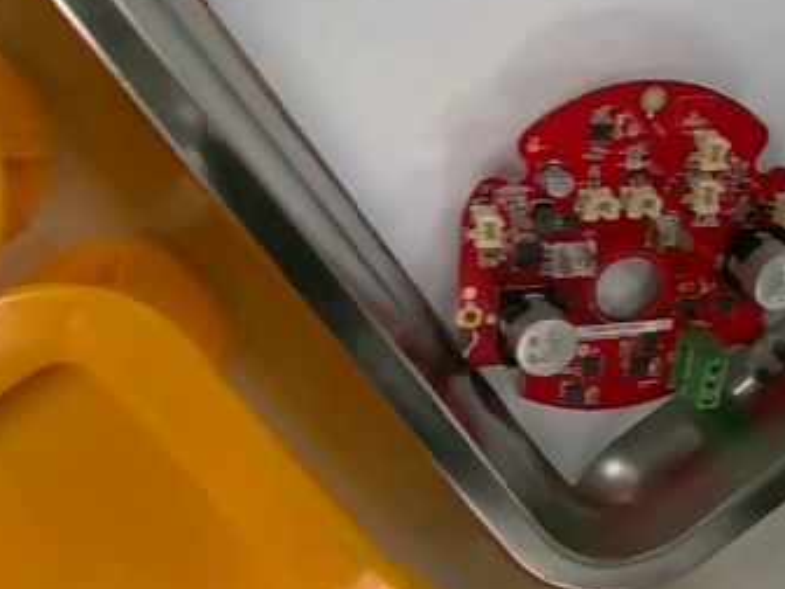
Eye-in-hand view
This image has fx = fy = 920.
(1) What's the as-the-crow-flies distance from the yellow bin at pixel 188,536 to the circuit board at pixel 629,251?
Options: 5.4 in | 10.7 in
Solution: 5.4 in
(2) Give the depth of the circuit board at pixel 629,251 relative to the camera.
Options: 9.1 in | 17.4 in
Solution: 9.1 in
(3) Does the circuit board at pixel 629,251 fit in 2 in of space side to side?
Options: Yes | No
Solution: No
